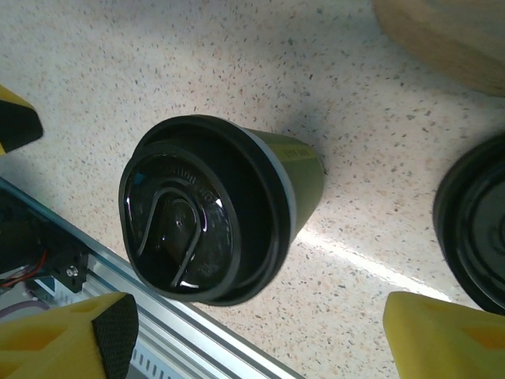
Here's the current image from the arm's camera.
Laterally, the glossy black lid at (182, 229) lies away from the gripper tips by 3.2 cm left.
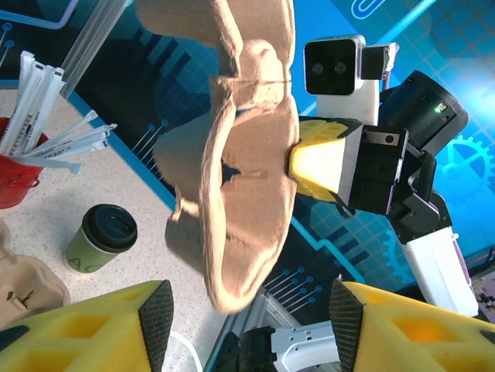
Laterally, the carrier at (247, 155) lies away from the gripper tips by 0.3 cm left.
